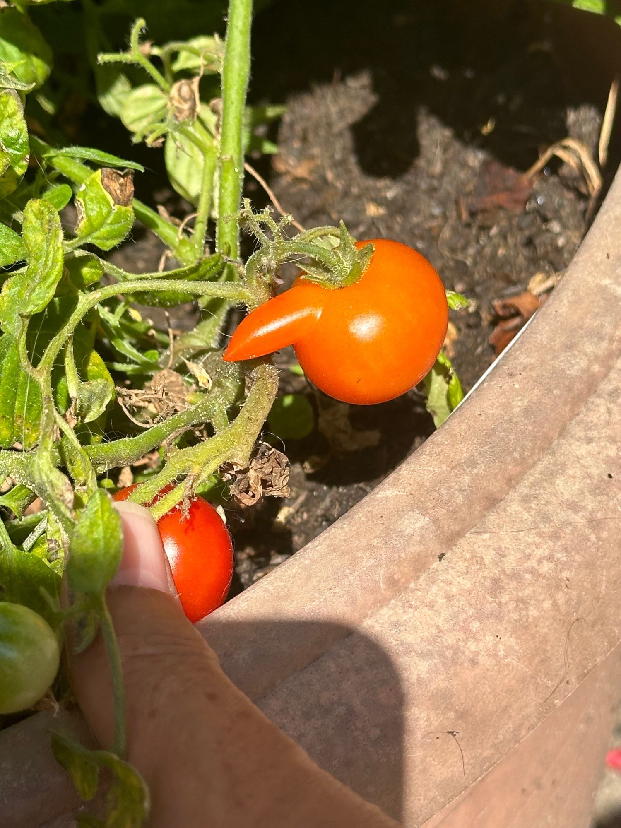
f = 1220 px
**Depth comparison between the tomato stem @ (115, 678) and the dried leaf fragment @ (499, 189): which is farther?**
the dried leaf fragment

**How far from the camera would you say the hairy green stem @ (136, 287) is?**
22.2 centimetres

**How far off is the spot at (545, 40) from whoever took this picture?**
34.6 centimetres

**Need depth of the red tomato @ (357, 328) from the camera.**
21.8 centimetres

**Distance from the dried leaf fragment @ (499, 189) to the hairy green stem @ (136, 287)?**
15.3 centimetres

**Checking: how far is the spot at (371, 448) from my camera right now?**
30.8 centimetres

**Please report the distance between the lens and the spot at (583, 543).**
21.3 centimetres

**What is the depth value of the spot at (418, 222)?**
34.4 centimetres

